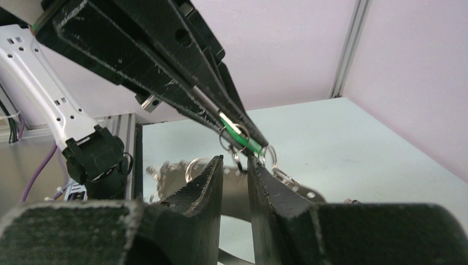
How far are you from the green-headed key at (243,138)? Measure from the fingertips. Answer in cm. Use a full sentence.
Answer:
Right now, the green-headed key at (243,138) is 1.5 centimetres from the gripper tips.
